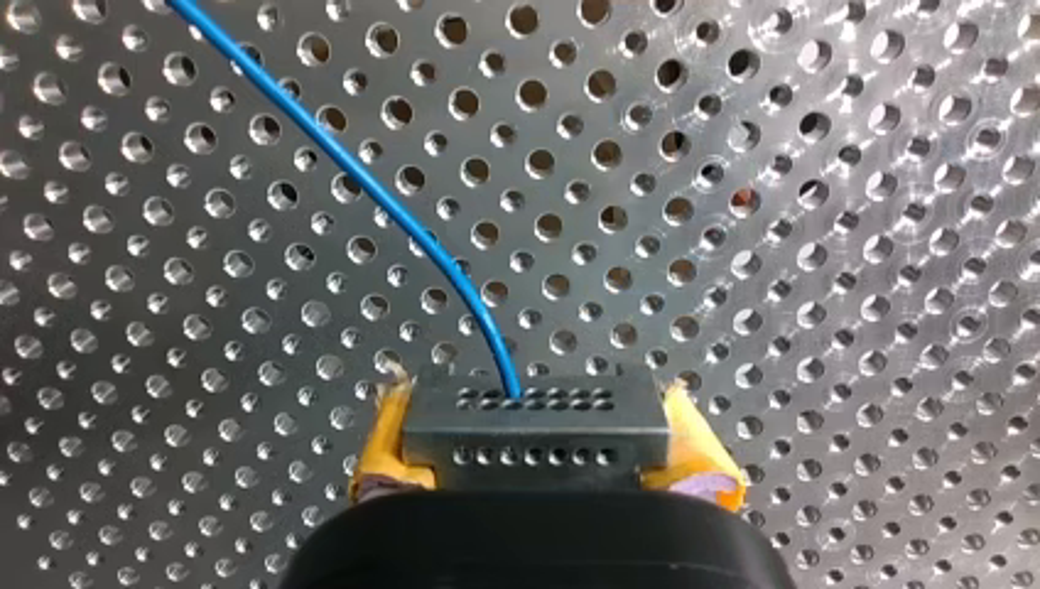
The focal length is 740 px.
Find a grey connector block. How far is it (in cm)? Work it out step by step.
Location: (575, 435)
Edge pixels: (403, 430), (668, 427)
Span in pixels = √((668 - 403)² + (430 - 427)²) = 265 px
Real span ≈ 4.0 cm
Distance = focal length · real span / span in pixels = 740 · 4.0 / 265 = 11.2 cm
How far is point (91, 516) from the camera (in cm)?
27.7
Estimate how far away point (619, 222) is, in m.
0.23
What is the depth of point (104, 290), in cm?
24.1
